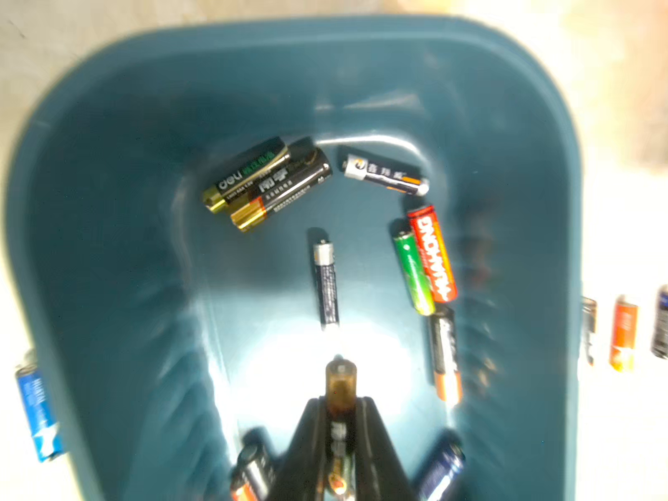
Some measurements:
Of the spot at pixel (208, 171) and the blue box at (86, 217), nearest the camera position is the blue box at (86, 217).
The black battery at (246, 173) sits twelve centimetres from the camera.
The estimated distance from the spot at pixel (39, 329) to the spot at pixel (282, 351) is nine centimetres.
